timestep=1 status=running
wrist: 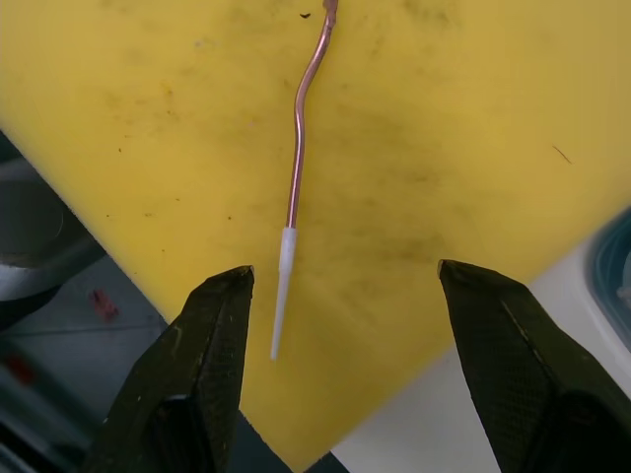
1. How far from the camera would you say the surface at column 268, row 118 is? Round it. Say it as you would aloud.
Twelve centimetres.
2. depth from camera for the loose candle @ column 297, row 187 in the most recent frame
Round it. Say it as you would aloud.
Twelve centimetres.
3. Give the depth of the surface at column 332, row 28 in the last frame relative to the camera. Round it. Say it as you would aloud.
Twelve centimetres.
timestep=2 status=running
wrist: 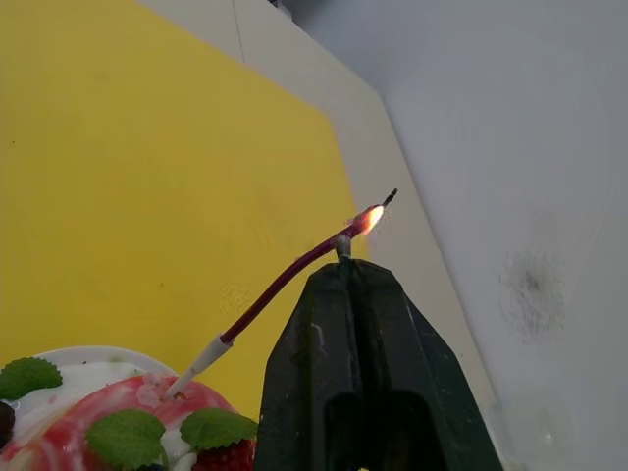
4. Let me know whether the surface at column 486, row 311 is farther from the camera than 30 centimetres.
Yes.
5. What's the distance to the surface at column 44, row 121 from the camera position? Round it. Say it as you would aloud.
Twenty-two centimetres.
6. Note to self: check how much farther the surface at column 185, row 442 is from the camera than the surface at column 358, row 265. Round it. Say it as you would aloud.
Four centimetres.
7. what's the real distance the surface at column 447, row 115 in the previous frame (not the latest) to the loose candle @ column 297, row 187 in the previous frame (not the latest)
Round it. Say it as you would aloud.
Five centimetres.
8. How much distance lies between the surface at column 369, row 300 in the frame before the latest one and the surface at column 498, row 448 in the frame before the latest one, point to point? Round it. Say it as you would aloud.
Six centimetres.
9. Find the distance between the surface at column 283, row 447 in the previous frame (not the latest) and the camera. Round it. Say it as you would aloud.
Thirteen centimetres.
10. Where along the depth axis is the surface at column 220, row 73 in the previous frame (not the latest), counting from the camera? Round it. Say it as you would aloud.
Twelve centimetres.
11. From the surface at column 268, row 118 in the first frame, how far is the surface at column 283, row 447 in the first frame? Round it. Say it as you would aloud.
Eleven centimetres.
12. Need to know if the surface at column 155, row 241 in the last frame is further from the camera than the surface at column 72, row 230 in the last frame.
Yes.
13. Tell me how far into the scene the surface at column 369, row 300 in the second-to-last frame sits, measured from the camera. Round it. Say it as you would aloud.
Thirteen centimetres.
